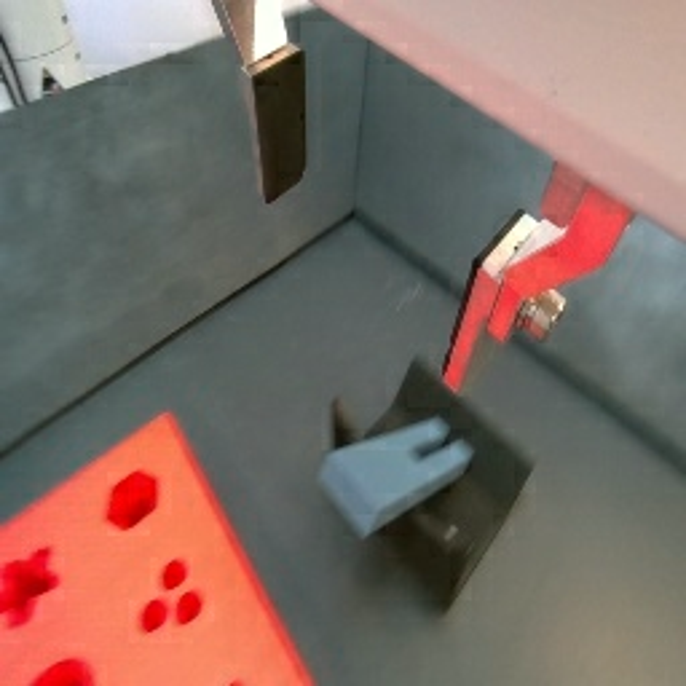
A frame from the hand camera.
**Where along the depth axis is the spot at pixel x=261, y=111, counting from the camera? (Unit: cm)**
12.4 centimetres.

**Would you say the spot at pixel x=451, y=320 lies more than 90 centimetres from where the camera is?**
Nope.

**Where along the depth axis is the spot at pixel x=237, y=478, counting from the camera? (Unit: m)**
0.360 metres.

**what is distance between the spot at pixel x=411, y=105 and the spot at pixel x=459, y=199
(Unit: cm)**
12.2 centimetres.

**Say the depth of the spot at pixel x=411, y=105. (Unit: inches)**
21.0 inches.

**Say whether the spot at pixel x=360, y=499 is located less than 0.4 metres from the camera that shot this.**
Yep.

